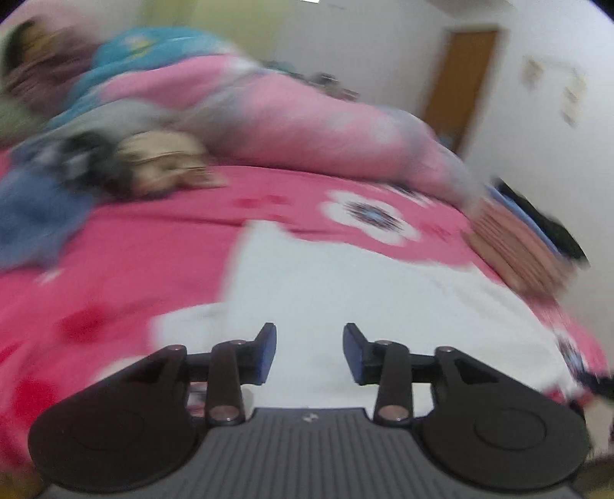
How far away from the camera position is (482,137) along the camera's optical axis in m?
1.738

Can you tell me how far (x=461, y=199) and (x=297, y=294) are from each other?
106.8cm

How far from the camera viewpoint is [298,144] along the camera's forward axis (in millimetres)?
684

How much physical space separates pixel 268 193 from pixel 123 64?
55.5 centimetres

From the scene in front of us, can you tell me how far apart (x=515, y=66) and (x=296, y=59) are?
186.4 cm

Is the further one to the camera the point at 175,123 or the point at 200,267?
the point at 175,123

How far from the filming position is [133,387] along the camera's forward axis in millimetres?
60

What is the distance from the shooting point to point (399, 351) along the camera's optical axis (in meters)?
0.099

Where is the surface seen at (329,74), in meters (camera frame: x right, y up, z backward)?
(0.192, 1.730, -2.229)

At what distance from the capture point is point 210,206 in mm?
452

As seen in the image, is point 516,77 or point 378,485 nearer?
point 378,485

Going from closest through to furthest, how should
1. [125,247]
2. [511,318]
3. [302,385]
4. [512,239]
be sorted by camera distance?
[302,385] → [125,247] → [511,318] → [512,239]

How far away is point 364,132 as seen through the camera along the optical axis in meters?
0.764

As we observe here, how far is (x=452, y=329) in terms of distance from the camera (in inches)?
12.79

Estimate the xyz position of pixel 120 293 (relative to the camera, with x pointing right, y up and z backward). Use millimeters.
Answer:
(-176, -29, -226)

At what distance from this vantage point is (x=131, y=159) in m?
0.384

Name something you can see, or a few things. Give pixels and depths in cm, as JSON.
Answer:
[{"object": "rolled pink quilt", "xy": [307, 115], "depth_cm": 66.8}, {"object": "pink flowered bedsheet", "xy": [154, 250], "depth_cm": 30.9}, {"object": "white garment", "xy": [345, 292], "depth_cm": 33.0}]

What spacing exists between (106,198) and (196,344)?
1.038 feet
